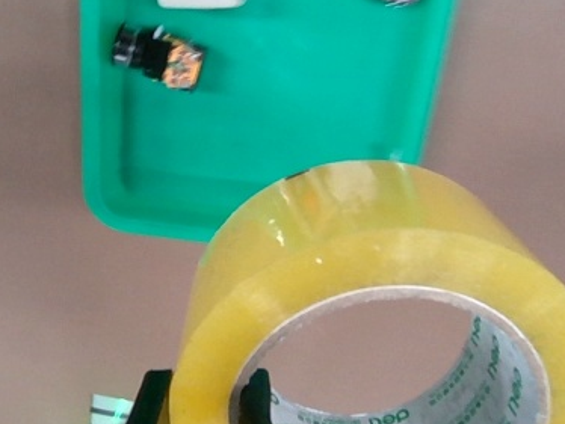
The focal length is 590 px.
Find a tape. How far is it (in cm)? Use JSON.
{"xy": [345, 234], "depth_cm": 13.1}
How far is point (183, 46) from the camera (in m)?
0.433
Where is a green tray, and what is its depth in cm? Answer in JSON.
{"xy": [321, 76], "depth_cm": 45.7}
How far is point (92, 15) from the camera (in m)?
0.421
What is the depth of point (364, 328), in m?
0.556
